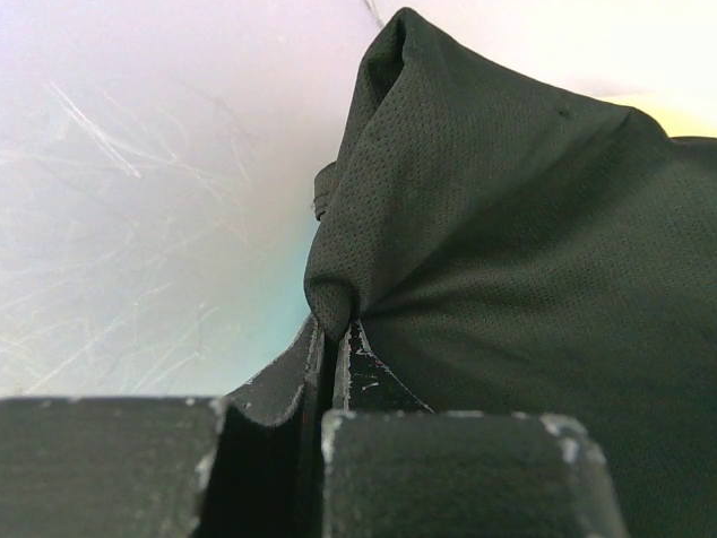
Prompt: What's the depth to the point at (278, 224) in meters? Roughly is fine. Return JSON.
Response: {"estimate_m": 0.29}

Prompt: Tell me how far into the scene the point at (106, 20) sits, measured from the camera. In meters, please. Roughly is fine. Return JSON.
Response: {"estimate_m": 0.18}

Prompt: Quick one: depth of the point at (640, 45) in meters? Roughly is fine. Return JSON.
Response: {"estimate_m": 0.22}

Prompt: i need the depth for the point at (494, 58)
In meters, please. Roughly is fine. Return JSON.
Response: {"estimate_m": 0.29}

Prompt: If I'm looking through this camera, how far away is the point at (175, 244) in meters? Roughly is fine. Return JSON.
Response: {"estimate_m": 0.24}

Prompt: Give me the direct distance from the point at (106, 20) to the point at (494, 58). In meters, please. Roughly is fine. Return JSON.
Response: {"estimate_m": 0.22}

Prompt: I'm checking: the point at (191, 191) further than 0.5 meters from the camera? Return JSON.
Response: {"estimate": false}

